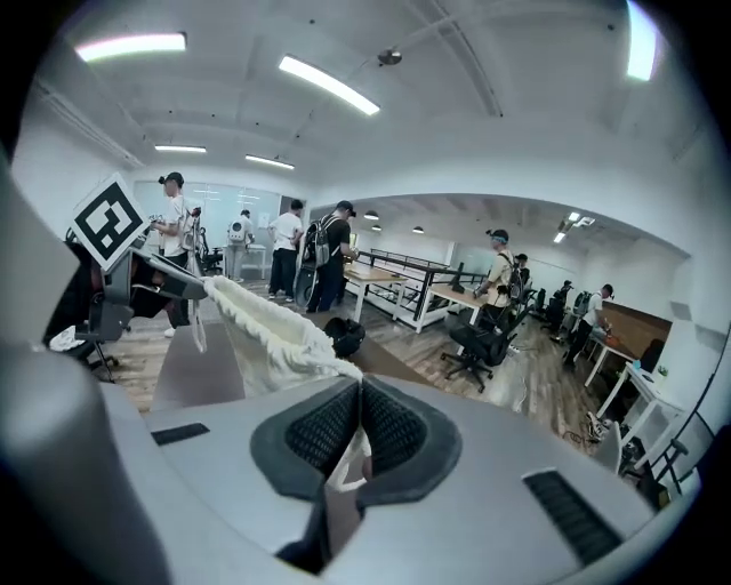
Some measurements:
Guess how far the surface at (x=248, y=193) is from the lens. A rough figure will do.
~4.0 m
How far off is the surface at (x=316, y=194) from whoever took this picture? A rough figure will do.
~5.0 m
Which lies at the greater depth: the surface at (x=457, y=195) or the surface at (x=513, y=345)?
The surface at (x=513, y=345)
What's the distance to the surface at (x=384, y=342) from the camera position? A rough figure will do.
~2.2 m
